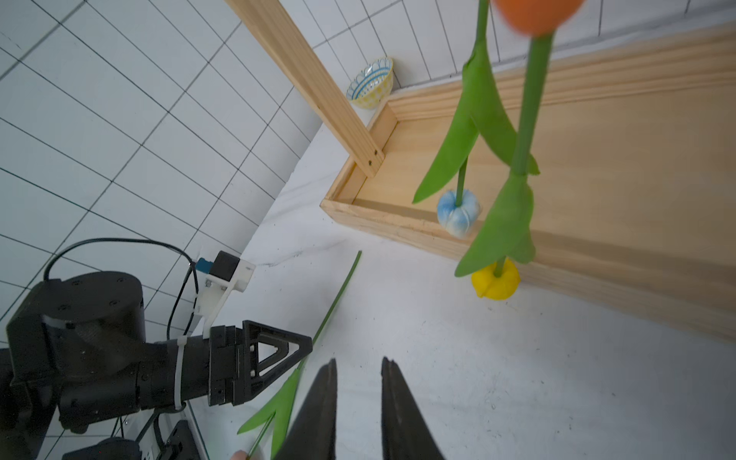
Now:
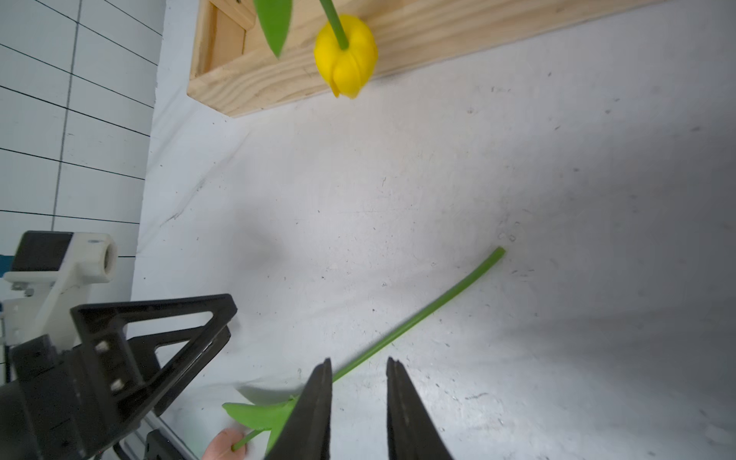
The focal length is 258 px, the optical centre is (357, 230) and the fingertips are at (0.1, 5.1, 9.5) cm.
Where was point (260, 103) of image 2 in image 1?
[360, 228]
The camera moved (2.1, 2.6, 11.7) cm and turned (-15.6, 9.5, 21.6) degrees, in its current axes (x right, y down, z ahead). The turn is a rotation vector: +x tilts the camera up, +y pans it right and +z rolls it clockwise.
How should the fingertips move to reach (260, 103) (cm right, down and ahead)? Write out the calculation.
In image 1: (360, 228)
Lens distortion: small, but non-square pixels can throw off triangulation
Depth: about 27.2 cm
Right of the camera: about -10.2 cm
Down from the camera: about -12.4 cm
Offset = (right, down, depth) - fingertips = (-10.2, -12.4, 27.2) - (0.1, 5.1, 9.5) = (-10.3, -17.5, 17.7) cm
Would the fingertips close on that exact spot? no
